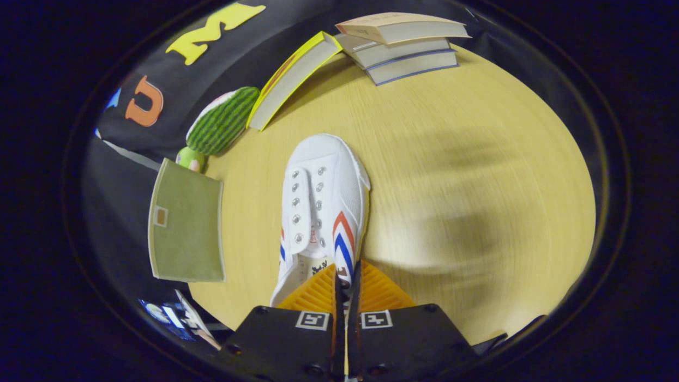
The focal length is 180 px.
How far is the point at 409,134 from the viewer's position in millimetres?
186

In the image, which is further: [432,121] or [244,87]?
[244,87]

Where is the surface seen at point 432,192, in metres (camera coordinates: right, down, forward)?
(0.092, 0.002, 0.156)

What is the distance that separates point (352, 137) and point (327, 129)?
0.049 metres

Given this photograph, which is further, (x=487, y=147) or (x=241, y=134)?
(x=241, y=134)

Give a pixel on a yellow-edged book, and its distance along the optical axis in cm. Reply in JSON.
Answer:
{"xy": [291, 77], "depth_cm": 22.5}

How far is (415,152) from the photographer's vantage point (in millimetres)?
176

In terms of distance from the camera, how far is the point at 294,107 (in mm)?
323

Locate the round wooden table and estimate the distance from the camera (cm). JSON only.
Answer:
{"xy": [454, 175], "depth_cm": 14.9}

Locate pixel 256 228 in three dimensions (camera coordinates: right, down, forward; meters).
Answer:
(-0.133, 0.068, 0.252)

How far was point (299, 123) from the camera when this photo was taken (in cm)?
29.0

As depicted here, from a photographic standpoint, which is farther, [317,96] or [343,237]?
[317,96]

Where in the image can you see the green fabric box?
[187, 224]

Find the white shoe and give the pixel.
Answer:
(323,207)

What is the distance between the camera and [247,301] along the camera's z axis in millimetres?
218

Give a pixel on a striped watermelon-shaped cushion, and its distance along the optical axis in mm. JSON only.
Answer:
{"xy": [222, 120], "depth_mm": 326}

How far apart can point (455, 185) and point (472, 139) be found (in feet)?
0.228

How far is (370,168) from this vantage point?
0.196 m

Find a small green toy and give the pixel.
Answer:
(190, 157)

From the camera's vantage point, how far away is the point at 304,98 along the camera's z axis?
319 mm

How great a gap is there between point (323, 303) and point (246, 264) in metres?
0.228

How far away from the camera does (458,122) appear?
15.8cm

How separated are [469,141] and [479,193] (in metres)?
0.068
